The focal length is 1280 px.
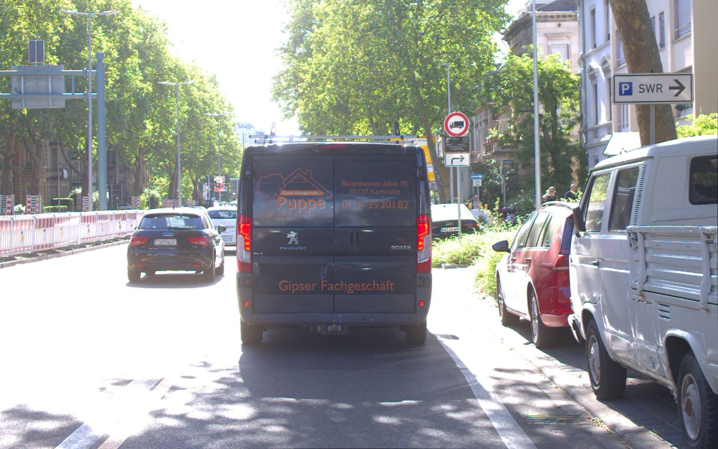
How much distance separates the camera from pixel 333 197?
41.7 ft

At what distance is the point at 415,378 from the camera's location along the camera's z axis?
11237 mm

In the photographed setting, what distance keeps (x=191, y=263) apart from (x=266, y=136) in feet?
37.0

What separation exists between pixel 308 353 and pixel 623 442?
206 inches

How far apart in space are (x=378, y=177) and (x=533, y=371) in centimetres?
248

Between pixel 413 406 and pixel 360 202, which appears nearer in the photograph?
pixel 413 406

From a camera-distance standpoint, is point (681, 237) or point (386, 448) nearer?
point (681, 237)

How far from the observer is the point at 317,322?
12661 mm

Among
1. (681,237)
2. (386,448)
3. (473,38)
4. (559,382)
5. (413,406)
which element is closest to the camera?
(681,237)

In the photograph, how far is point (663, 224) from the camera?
27.3ft

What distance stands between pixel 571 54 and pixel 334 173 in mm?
57895

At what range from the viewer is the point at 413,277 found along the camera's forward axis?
1273 centimetres

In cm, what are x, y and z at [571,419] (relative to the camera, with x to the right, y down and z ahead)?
(154, 143, 923)

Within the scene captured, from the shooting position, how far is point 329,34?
236 ft

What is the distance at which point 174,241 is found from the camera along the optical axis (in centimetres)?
2409

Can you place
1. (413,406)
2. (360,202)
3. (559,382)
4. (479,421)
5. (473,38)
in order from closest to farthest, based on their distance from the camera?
(479,421), (413,406), (559,382), (360,202), (473,38)

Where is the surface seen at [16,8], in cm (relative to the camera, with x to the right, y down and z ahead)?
(-1749, -1081, 6594)

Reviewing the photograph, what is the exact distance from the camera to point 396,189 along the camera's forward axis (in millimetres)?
12733

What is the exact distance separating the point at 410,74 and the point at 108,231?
29147mm

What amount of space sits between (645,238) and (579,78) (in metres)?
62.2

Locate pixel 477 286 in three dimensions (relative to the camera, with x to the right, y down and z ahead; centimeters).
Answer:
(208, 114, 2210)

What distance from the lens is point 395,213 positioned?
1275cm

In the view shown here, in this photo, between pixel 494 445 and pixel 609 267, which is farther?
pixel 609 267
